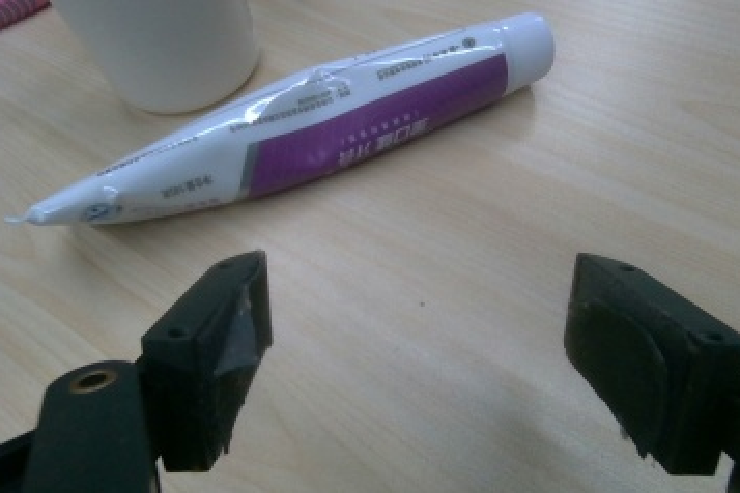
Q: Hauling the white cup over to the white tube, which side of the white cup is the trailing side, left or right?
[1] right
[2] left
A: [2]
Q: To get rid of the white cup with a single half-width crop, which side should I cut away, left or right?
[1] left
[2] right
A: [1]
